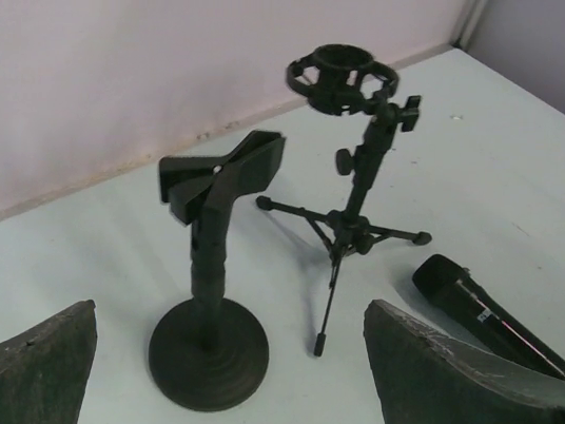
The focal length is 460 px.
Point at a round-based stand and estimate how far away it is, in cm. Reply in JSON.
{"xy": [208, 374], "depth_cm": 39.5}
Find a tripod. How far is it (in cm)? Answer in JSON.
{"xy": [342, 62], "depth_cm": 37.5}
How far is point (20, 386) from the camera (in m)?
0.096
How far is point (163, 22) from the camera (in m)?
0.475
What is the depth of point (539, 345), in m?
0.401
